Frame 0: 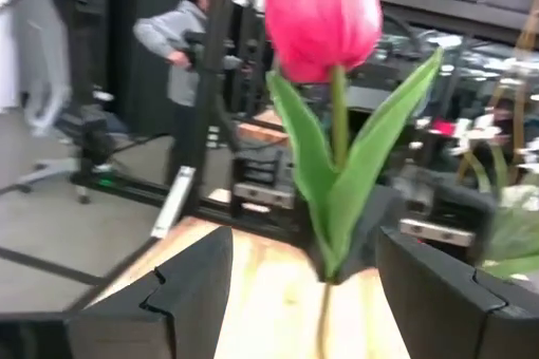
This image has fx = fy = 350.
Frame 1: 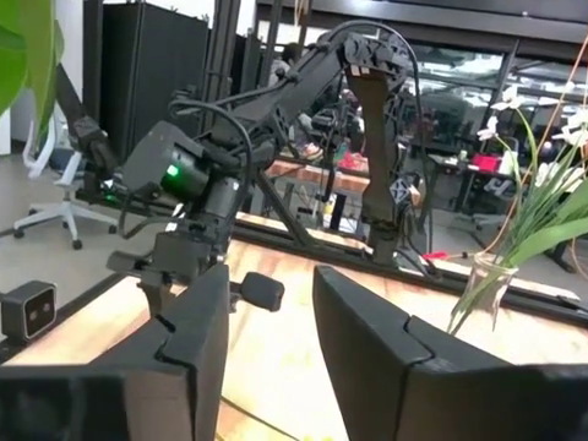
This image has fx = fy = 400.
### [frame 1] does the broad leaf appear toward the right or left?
right

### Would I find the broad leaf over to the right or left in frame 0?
right

